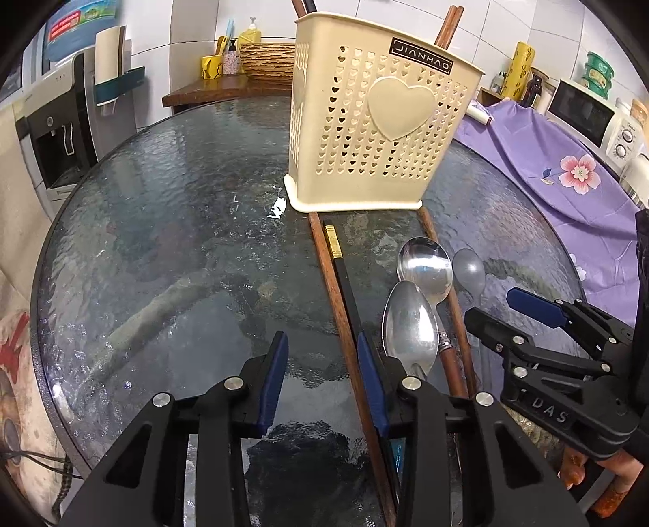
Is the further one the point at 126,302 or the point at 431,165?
the point at 431,165

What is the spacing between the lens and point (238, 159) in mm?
253

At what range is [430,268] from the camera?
15.7 centimetres

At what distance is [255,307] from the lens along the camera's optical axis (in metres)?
0.144

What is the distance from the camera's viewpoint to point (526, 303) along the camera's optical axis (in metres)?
0.148

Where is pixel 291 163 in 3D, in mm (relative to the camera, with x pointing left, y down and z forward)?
(29, -98, 207)

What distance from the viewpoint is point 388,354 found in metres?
0.133

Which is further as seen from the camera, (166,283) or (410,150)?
(410,150)

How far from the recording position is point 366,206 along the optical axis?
21.5cm

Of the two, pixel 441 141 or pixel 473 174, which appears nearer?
pixel 441 141

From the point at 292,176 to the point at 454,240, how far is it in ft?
0.542

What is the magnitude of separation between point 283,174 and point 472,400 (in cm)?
24.6

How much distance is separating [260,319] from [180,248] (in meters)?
0.086

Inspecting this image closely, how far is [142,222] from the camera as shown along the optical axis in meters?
0.172

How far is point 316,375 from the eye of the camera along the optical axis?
0.409 ft

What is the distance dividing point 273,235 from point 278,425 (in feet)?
0.430

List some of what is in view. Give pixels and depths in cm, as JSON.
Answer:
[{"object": "black chopstick", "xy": [345, 280], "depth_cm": 16.3}, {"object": "holder", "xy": [377, 126], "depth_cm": 15.1}, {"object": "brown chopstick", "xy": [337, 300], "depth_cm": 14.9}]

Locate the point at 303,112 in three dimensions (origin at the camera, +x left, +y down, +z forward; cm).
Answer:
(1.4, -10.7, 14.2)
